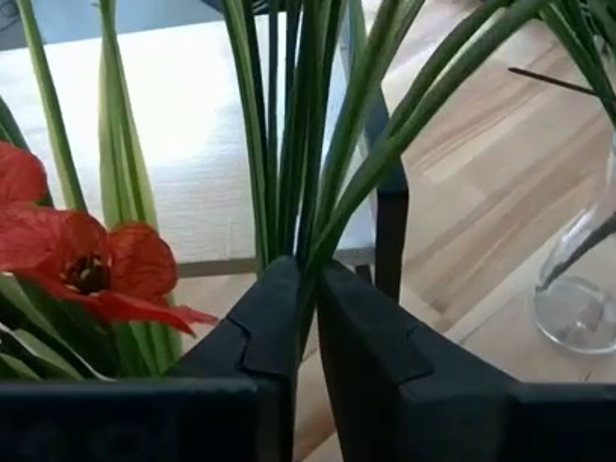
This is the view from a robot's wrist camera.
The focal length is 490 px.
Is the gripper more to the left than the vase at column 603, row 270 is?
yep
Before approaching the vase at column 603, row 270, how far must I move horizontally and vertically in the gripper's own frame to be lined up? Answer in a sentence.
Go 18.2 centimeters right and 7.9 centimeters down.
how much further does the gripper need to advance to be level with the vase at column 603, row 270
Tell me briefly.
Estimated 15.2 centimeters.
